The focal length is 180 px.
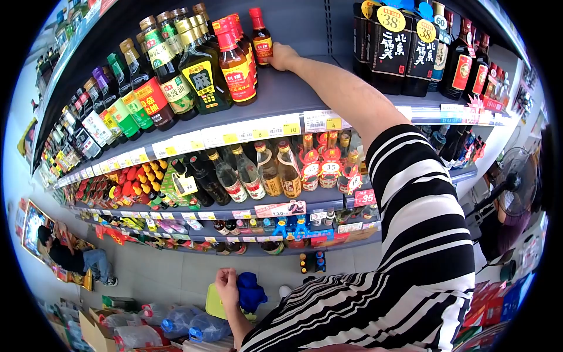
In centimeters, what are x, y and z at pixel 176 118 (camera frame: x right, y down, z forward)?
(-24.1, -12.3, 36.4)

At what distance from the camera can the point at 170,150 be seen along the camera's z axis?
13.90 inches

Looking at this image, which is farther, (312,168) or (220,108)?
(312,168)

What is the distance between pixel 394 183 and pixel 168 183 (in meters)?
0.709

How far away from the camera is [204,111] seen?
0.357 meters

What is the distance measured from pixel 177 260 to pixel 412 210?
1.872 meters

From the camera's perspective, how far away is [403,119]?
17.3 cm

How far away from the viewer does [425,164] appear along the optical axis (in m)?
0.136

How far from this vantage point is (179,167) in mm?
524

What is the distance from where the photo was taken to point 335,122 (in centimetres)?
31.7

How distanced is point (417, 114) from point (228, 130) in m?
0.397

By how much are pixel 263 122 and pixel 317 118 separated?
3.92 inches

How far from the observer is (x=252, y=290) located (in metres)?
0.394

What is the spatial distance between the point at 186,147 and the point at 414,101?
511mm

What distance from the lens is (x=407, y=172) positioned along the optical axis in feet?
0.475

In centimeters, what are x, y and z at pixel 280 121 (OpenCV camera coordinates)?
(0.2, -8.9, 32.3)

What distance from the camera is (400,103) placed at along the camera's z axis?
0.294 meters

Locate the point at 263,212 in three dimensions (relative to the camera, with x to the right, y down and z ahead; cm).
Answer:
(-5.5, 15.5, 65.0)

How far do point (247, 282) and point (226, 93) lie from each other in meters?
0.451
